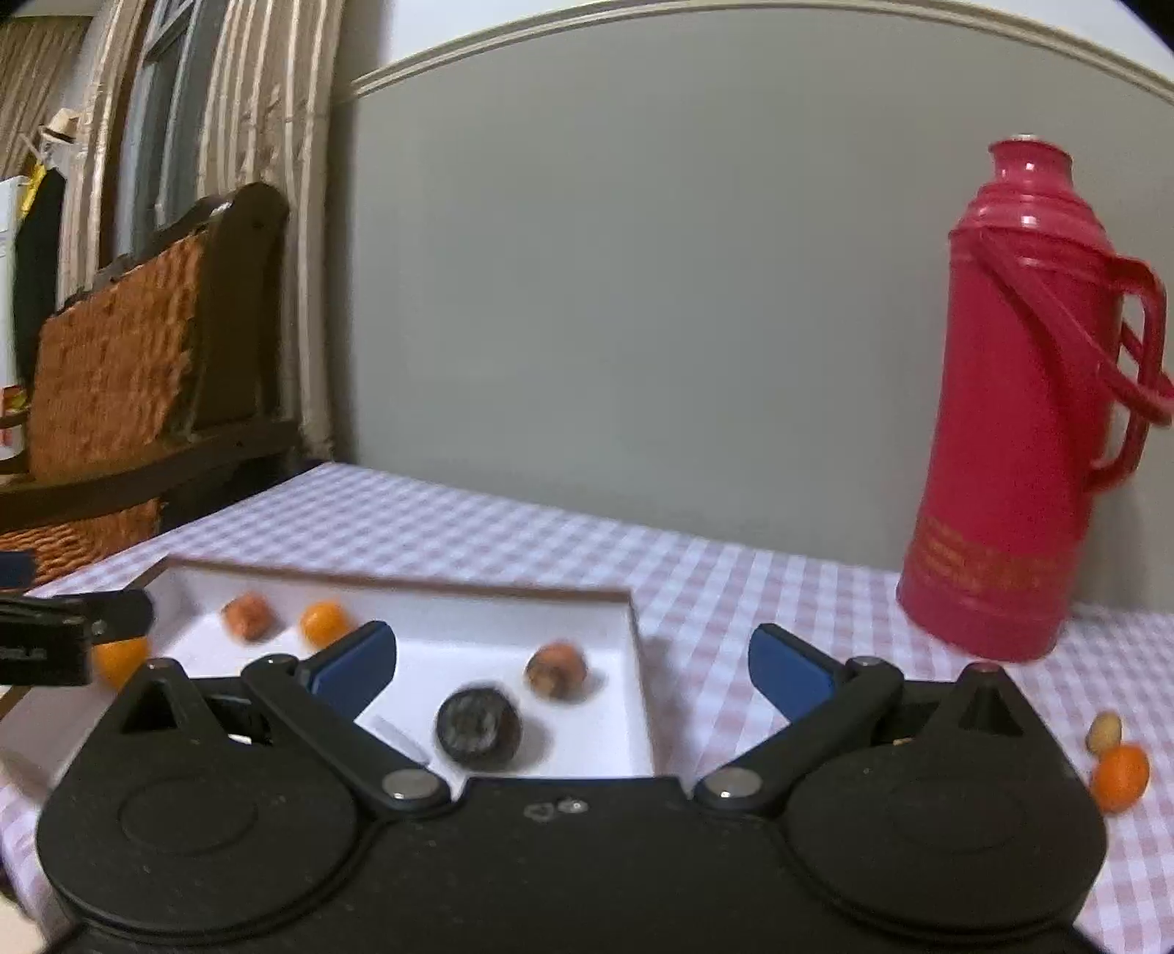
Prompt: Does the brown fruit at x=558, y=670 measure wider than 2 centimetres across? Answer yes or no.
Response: yes

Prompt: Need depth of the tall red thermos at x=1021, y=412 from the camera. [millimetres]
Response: 252 millimetres, roughly.

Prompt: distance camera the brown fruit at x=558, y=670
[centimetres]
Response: Estimated at 27.1 centimetres.

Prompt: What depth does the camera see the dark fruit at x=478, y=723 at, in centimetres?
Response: I'd say 22.7 centimetres.

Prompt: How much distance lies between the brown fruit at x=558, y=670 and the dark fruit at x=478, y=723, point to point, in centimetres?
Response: I'd say 5.7 centimetres.

